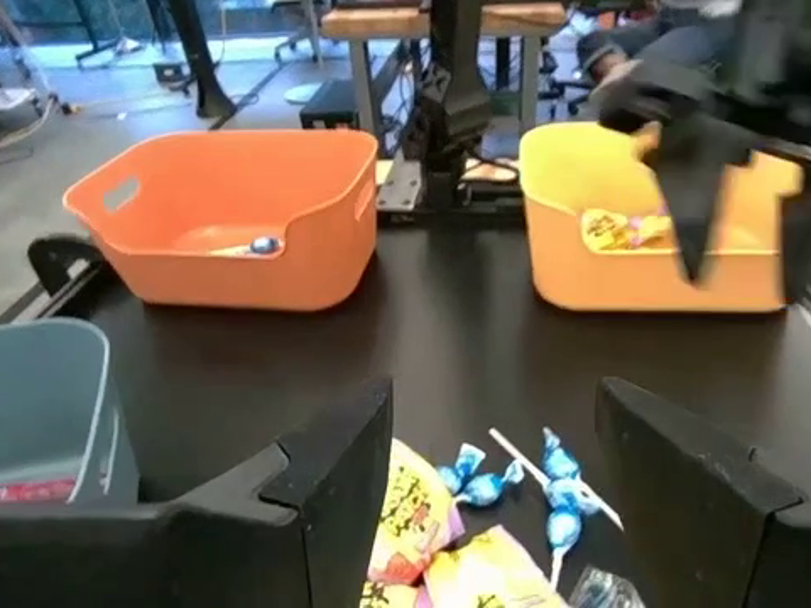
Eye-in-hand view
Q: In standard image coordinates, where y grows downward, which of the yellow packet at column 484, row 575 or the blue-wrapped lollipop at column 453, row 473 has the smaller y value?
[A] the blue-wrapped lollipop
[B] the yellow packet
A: A
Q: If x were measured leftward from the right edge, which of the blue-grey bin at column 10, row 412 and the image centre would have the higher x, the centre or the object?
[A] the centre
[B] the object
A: B
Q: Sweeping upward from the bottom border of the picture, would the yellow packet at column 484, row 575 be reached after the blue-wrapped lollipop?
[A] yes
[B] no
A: B
